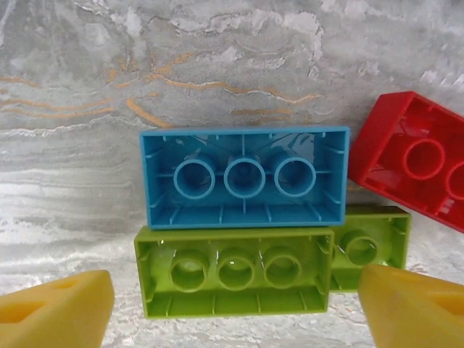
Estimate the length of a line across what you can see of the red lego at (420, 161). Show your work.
Actual span ≈ 3.2 cm
Endpoints: (401, 204), (445, 108)
Span in the image = √((445 − 401)² + (204 − 108)²) = 106 px
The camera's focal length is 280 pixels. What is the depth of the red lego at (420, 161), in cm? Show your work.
Distance = focal length × actual span / span in the image = 280 × 3.2 / 106 = 8.5 cm
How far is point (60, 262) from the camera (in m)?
0.121
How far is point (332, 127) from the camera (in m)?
0.085
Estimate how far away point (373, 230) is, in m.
0.105
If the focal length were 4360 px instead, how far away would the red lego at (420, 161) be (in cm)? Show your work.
Distance = focal length × actual span / span in the image = 4360 × 3.2 / 106 = 131.6 cm
